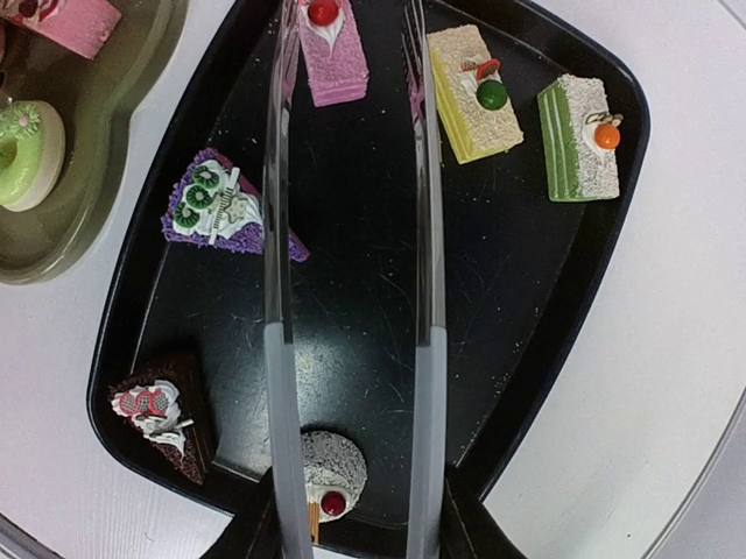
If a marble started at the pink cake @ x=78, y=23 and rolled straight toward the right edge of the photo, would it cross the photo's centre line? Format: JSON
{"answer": "yes"}
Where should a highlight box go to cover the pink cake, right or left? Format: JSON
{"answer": "left"}
